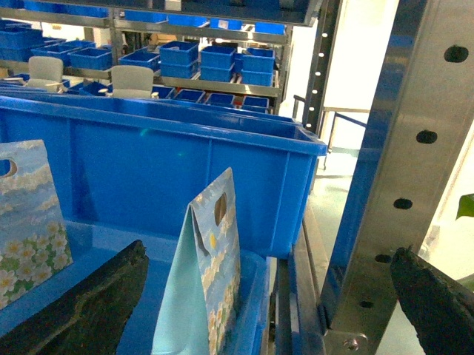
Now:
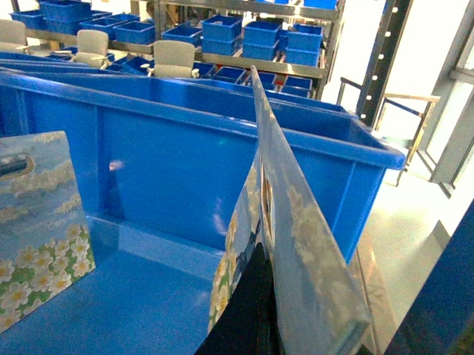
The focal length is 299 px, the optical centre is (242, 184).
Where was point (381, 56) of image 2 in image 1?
[318, 73]
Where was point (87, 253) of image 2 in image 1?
[65, 248]
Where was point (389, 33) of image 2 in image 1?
[322, 54]
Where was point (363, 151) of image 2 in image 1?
[294, 143]
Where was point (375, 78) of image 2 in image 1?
[315, 91]
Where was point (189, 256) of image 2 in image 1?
[159, 246]
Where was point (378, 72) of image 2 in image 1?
[318, 87]
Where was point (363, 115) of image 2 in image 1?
[308, 125]
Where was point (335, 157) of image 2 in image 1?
[274, 149]
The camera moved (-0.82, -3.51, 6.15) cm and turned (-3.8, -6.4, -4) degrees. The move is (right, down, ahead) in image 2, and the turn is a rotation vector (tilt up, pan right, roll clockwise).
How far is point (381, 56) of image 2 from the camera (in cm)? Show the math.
In image 1: (318, 73)
Lens distortion: small
With the camera's turn undone = (318, 73) rotated by (3.8, 6.4, 4) degrees = (366, 52)
Disparity in x = 366 − 381 = -15 px
Pixels from centre = 366 − 242 = 124 px
Depth = (focal length × move right − pixels from centre × move ahead) ÷ disparity = (299 × (-0.82) − 124 × 6.15) ÷ (-15) = (-245.18 − 762.6) ÷ (-15) = -1007.78 ÷ (-15) = 67.2 cm
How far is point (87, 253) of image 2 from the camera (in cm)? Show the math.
In image 1: (65, 248)
Lens distortion: small
With the camera's turn undone = (65, 248) rotated by (3.8, 6.4, 4) degrees = (106, 214)
Disparity in y = 214 − 253 = -39 px
Pixels from centre = 214 − 184 = 30 px
Depth = (focal length × move down − pixels from centre × move ahead) ÷ disparity = (299 × (-3.51) − 30 × 6.15) ÷ (-39) = (-1049.49 − 184.5) ÷ (-39) = -1233.99 ÷ (-39) = 31.6 cm
